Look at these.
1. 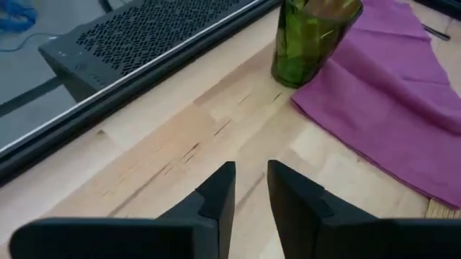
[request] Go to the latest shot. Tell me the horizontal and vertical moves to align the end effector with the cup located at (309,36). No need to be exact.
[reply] 7 cm right, 7 cm up
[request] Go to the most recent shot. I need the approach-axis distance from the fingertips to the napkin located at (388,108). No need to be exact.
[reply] Around 22 cm
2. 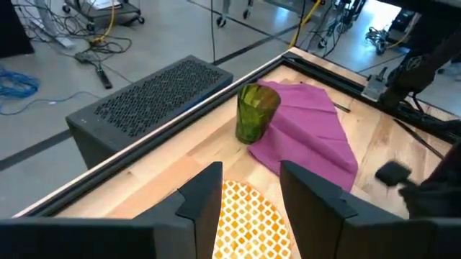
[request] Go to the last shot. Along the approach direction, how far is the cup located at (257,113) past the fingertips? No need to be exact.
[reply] Around 35 cm
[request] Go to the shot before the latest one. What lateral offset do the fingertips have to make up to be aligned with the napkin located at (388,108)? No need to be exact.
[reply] 21 cm right
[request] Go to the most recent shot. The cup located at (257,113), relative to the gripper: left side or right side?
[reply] Right
